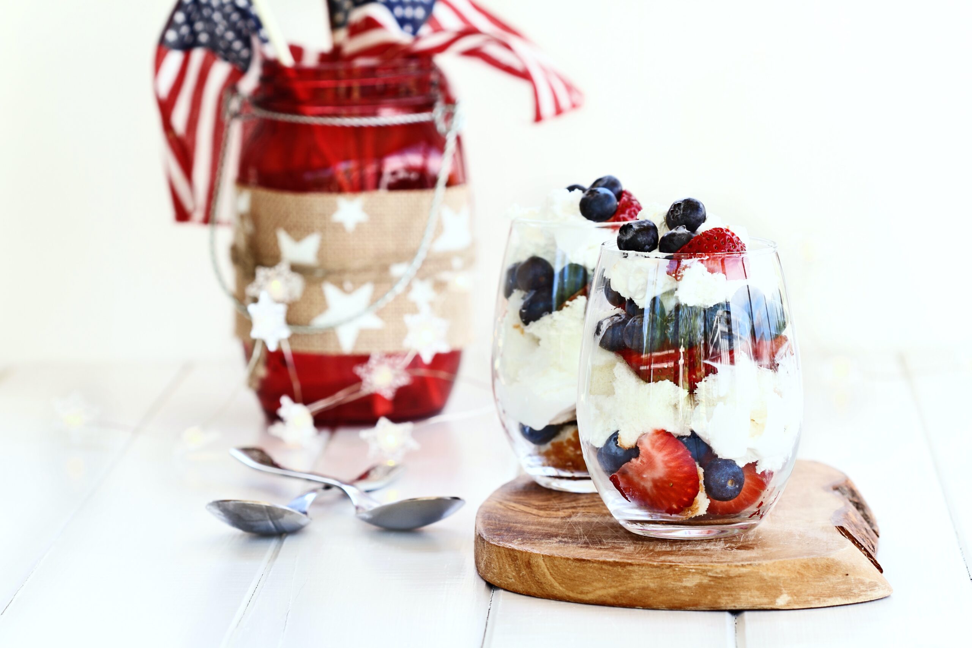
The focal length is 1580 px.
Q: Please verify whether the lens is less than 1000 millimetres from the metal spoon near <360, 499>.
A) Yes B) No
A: A
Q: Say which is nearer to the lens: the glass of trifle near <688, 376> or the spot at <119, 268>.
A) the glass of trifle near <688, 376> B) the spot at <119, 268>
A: A
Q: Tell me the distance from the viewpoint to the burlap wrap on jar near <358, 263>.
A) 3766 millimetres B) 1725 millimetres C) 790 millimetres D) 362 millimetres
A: C
